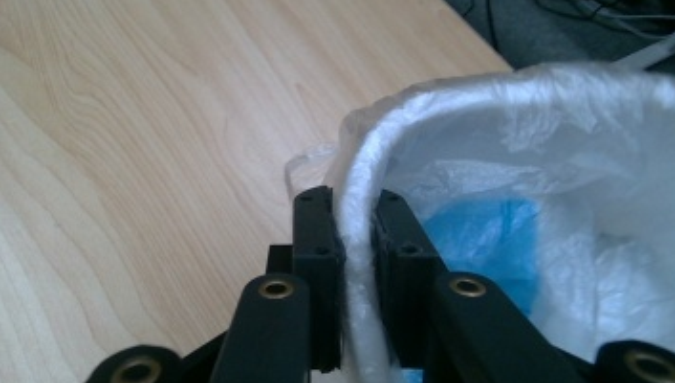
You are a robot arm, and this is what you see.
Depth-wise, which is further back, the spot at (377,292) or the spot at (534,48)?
spot at (534,48)
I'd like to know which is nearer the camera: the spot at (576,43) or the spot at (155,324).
spot at (155,324)
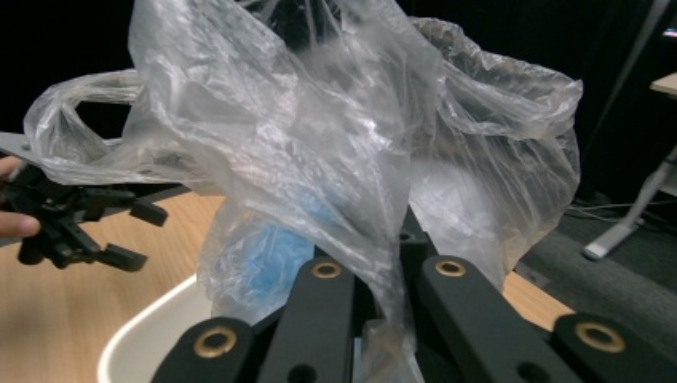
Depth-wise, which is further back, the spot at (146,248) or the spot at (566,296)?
spot at (566,296)
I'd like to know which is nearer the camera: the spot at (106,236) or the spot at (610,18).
spot at (106,236)
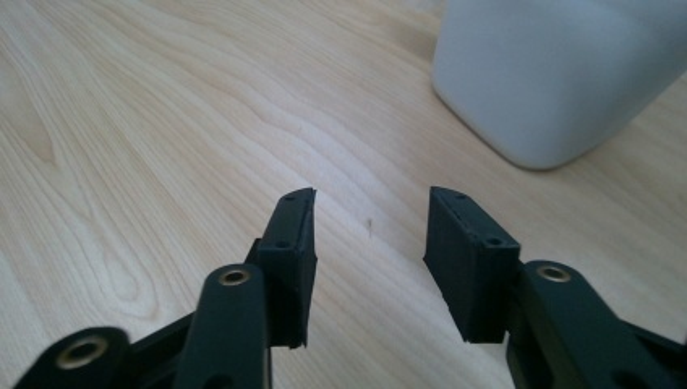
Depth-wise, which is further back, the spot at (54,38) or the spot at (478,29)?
spot at (54,38)
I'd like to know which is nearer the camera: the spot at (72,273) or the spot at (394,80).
spot at (72,273)
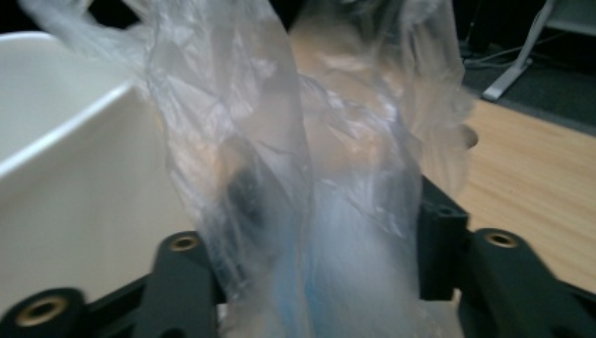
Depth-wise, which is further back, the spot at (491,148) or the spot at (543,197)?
spot at (491,148)
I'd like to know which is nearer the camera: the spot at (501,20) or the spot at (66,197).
spot at (66,197)
